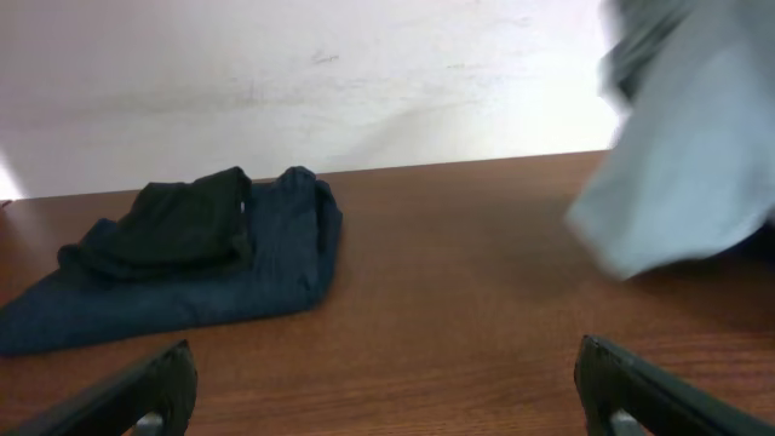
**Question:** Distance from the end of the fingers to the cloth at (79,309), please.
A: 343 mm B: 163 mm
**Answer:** A

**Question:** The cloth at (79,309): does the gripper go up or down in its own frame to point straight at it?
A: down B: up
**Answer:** A

